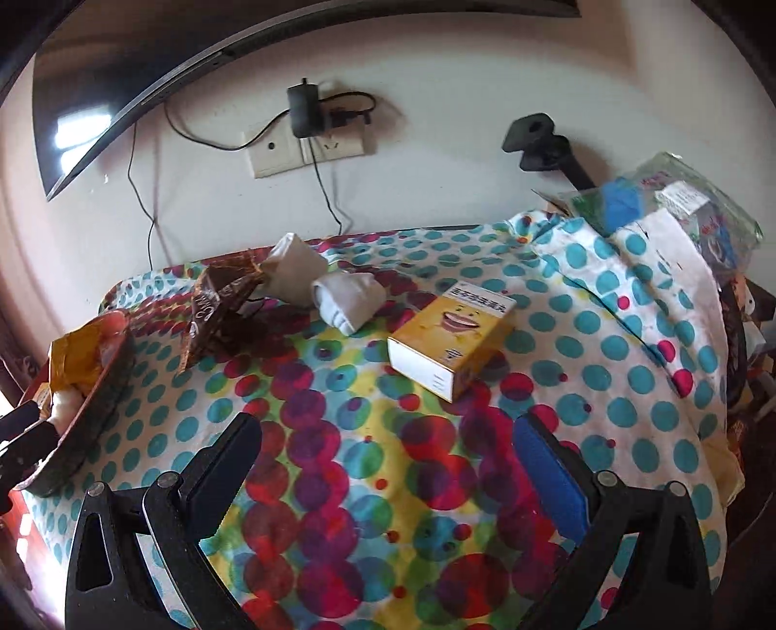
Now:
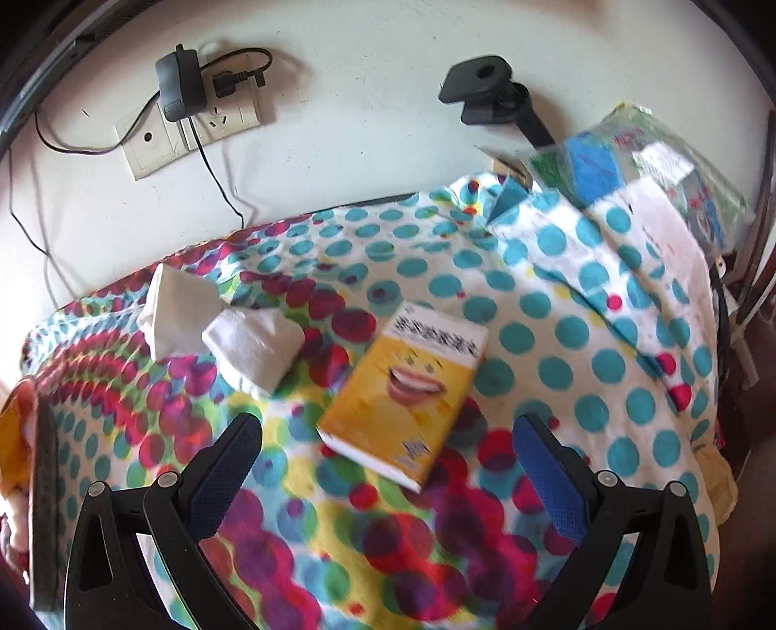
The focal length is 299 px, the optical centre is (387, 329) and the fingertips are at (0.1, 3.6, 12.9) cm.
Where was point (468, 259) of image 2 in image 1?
[514, 270]
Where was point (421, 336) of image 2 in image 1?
[468, 298]
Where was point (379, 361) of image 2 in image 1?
[437, 307]
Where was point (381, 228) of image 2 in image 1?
[452, 245]
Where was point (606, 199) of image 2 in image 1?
[626, 228]
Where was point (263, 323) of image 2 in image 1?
[361, 279]
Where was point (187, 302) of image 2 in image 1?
[302, 263]
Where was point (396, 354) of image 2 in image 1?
[449, 305]
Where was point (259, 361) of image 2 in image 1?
[354, 301]
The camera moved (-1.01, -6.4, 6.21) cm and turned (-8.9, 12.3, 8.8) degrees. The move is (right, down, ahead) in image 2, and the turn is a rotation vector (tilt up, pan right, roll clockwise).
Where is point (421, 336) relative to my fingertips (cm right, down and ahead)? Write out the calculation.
Same point in image 1: (468, 298)
Lens distortion: small
Corrected for the turn = (468, 298) rotated by (8.9, -12.3, -8.8) degrees = (394, 244)
Parallax in y = 244 − 336 = -92 px
Pixels from centre = 244 − 329 = -85 px
Depth = (focal length × move down − pixels from centre × move ahead) ÷ parallax = (299 × (-6.4) − (-85) × 6.21) ÷ (-92) = (-1913.6 − (-527.85)) ÷ (-92) = -1385.75 ÷ (-92) = 15.1 cm
Right of the camera = (x − centre x) × depth ÷ focal length = (421 − 387) × 15.1 ÷ 299 = 1.7 cm
Down from the camera = (y − centre y) × depth ÷ focal length = (336 − 329) × 15.1 ÷ 299 = 0.4 cm
Offset = (right, down, depth) − fingertips = (1.7, 0.4, 15.1) − (0.1, 3.6, 12.9) = (1.6, -3.2, 2.2) cm
Is that point where the fingertips would close? no
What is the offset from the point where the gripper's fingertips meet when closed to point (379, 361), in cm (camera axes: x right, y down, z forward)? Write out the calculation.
Same point in image 1: (437, 307)
Lens distortion: small
Corrected for the turn = (437, 307) rotated by (8.9, -12.3, -8.8) degrees = (365, 257)
Parallax in y = 257 − 361 = -104 px
Pixels from centre = 257 − 329 = -72 px
Depth = (focal length × move down − pixels from centre × move ahead) ÷ parallax = (299 × (-6.4) − (-72) × 6.21) ÷ (-104) = (-1913.6 − (-447.12)) ÷ (-104) = -1466.48 ÷ (-104) = 14.1 cm
Right of the camera = (x − centre x) × depth ÷ focal length = (379 − 387) × 14.1 ÷ 299 = -0.4 cm
Down from the camera = (y − centre y) × depth ÷ focal length = (361 − 329) × 14.1 ÷ 299 = 1.5 cm
Offset = (right, down, depth) − fingertips = (-0.4, 1.5, 14.1) − (0.1, 3.6, 12.9) = (-0.5, -2.1, 1.2) cm
Is that point where the fingertips would close? no
